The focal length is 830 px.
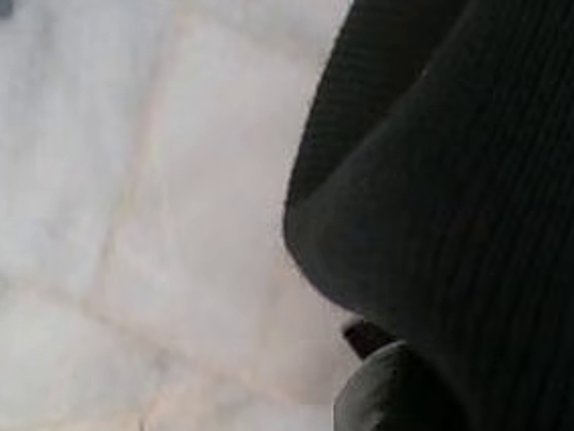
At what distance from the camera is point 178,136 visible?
713mm

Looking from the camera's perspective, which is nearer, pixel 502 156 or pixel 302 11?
pixel 502 156

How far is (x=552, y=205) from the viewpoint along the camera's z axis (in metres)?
0.062

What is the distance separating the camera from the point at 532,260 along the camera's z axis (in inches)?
2.36

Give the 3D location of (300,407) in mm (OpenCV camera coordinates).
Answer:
(10, 160, 680)

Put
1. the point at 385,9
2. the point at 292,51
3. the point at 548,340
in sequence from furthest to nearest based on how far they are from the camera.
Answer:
the point at 292,51, the point at 385,9, the point at 548,340

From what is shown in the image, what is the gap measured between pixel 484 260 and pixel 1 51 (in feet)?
2.472

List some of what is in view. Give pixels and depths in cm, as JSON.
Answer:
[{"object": "black knit garment", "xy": [532, 288], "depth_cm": 5.9}]

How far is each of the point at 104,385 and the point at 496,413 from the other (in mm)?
693

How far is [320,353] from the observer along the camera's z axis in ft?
2.214

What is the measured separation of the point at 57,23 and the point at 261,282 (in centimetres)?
27.6

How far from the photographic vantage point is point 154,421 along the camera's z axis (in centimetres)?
70.5

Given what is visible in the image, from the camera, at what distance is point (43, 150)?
2.432 ft

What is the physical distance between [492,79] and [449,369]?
0.96 inches

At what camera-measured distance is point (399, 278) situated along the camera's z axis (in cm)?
6.7

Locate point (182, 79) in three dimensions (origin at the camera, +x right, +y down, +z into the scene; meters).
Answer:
(-0.082, -0.109, 0.715)

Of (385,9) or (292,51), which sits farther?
(292,51)

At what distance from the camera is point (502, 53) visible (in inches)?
2.71
